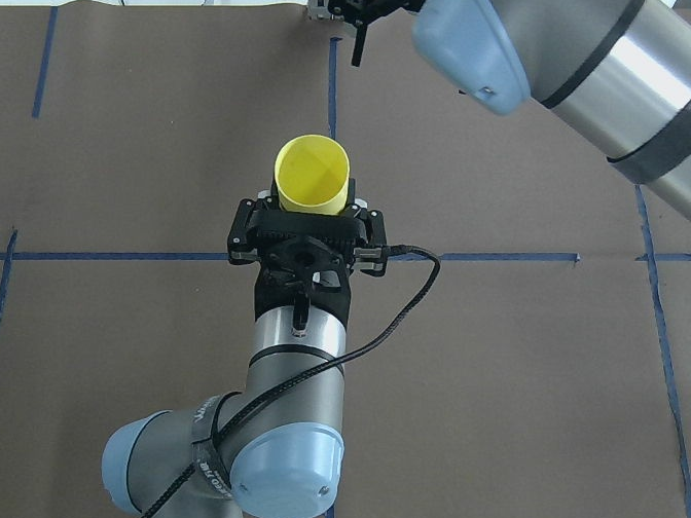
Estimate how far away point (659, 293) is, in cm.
88.7
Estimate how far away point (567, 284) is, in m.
0.890
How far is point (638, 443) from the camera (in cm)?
81.9
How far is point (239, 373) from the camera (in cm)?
84.5
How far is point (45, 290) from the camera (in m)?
0.878
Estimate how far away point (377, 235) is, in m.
0.644
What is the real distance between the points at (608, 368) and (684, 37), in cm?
53.9
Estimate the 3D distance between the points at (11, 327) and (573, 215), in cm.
71.0
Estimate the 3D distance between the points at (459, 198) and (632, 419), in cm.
34.6
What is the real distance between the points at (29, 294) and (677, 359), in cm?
78.3
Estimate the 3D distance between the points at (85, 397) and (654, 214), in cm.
73.8
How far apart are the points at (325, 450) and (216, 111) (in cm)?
63.8
